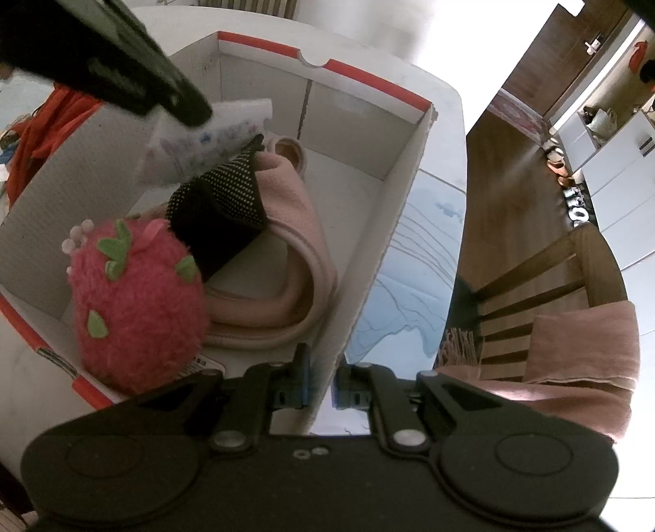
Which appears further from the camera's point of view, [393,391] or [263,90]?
[263,90]

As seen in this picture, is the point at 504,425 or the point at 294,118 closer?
the point at 504,425

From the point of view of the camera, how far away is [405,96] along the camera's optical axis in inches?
8.00

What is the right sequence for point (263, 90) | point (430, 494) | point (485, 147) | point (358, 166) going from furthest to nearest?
point (485, 147) → point (358, 166) → point (263, 90) → point (430, 494)

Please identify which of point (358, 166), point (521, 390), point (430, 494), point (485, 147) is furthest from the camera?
point (485, 147)

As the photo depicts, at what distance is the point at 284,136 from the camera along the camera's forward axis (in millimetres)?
230

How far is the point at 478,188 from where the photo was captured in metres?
1.403

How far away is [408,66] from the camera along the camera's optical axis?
41.8 cm

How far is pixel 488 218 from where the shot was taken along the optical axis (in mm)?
1333

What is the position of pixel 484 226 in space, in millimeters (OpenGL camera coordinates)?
(769, 260, -1300)

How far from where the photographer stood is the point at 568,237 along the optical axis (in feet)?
1.356

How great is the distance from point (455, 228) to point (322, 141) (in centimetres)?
16.5

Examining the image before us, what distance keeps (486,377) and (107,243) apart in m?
0.670

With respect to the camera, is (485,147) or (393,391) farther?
(485,147)

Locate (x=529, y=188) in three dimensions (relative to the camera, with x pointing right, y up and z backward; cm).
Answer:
(132.6, 59.6, -156.4)

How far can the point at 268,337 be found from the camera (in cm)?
19.6

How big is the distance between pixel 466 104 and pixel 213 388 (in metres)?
1.389

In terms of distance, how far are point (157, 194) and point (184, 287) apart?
16.8 cm

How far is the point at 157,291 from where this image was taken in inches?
4.67

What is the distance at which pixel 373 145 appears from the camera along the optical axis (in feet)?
0.851

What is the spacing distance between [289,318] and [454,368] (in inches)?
19.04

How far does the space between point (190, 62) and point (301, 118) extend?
12.1cm

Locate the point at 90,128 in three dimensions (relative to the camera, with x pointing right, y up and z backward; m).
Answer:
(-0.162, 0.106, -0.145)
